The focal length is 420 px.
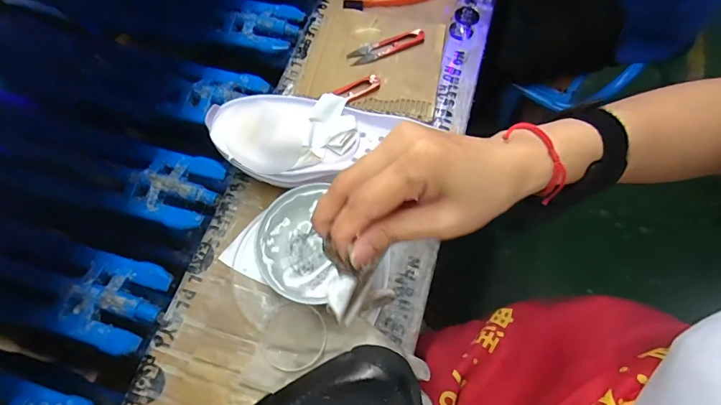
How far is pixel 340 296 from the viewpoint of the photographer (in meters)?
0.250

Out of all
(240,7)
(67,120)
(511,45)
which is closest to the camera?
(67,120)

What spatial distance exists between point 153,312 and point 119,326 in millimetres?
39

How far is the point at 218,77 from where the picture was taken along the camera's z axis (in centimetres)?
57.6

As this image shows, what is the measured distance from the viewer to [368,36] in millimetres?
541

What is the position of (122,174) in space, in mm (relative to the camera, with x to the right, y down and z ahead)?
(-296, -34, 522)

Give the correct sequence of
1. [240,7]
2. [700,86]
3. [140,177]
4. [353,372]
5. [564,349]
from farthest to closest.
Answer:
[240,7], [140,177], [564,349], [700,86], [353,372]

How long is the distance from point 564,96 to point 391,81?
43.6 cm

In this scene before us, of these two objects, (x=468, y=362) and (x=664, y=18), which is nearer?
(x=468, y=362)

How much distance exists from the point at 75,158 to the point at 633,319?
671 millimetres

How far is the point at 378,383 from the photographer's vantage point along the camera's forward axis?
0.263 m

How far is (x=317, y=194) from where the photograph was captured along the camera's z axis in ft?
1.311

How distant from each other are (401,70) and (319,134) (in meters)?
0.165

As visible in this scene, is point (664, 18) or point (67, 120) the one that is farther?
point (664, 18)

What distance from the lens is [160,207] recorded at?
490 millimetres

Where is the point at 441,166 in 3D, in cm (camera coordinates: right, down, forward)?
(4.3, -1.9, 22.4)

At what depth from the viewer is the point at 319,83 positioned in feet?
1.682

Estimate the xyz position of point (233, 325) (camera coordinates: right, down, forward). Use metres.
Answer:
(-0.121, 0.117, 0.398)

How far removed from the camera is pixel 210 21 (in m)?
0.645

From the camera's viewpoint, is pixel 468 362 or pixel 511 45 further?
pixel 511 45

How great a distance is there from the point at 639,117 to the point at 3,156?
2.232 feet

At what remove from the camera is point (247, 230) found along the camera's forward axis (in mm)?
432

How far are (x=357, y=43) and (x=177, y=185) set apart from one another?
283 millimetres
